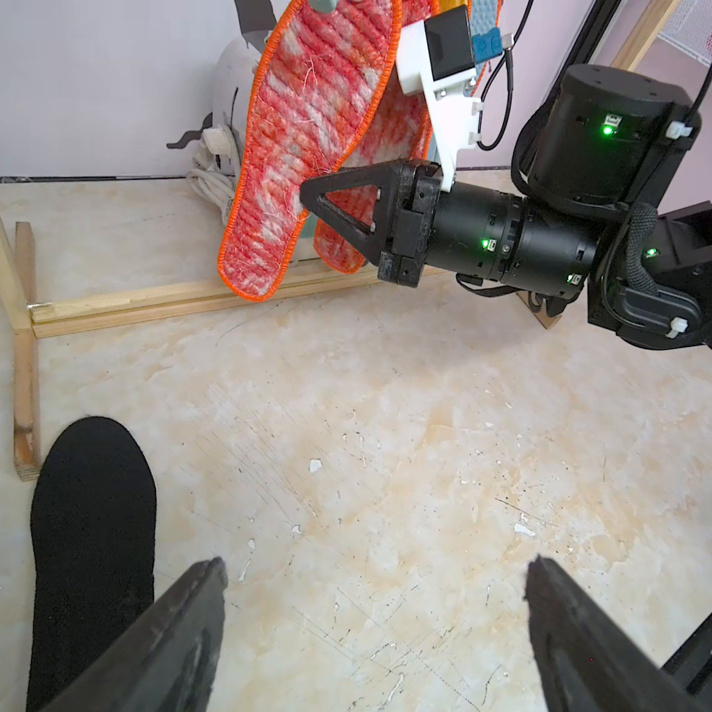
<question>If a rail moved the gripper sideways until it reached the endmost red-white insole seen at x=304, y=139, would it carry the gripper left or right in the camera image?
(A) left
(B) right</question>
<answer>(A)</answer>
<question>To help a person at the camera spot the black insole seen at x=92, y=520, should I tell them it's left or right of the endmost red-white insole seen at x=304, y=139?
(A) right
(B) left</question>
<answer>(B)</answer>
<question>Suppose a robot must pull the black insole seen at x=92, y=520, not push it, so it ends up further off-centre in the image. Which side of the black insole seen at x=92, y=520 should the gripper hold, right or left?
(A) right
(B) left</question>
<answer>(B)</answer>
